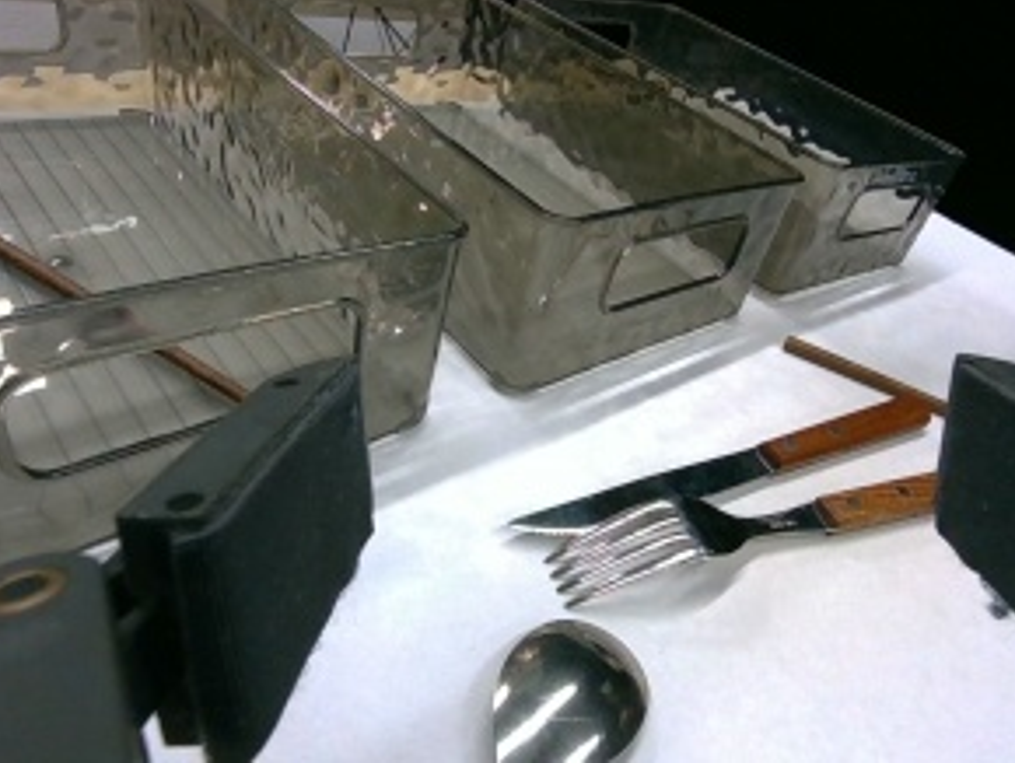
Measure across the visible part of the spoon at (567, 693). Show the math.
Physical size ≈ 3.9 cm
Opposite edges: (495, 693), (645, 693)
Size in the image = 645 - 495 = 150 px
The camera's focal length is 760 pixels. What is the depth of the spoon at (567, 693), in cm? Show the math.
Distance from the camera = focal length · physical size / size in the image = 760 · 3.9 / 150 = 19.8 cm
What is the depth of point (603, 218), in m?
0.251
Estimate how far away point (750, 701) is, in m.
0.208
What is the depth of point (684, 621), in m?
0.223
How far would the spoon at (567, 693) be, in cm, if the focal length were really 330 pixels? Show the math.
Distance from the camera = focal length · physical size / size in the image = 330 · 3.9 / 150 = 8.6 cm
